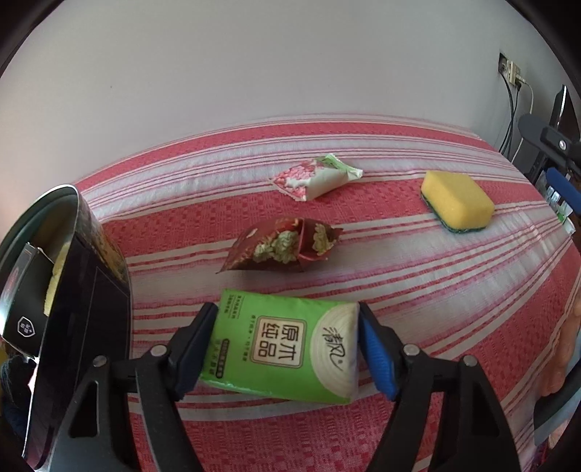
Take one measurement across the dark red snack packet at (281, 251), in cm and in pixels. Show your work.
Real span ≈ 3.1 cm
Endpoints: (281, 217), (281, 270)
Span in pixels = 270 − 217 = 53 px
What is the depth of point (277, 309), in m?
0.097
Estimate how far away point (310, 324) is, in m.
0.093
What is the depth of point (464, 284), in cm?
12.2
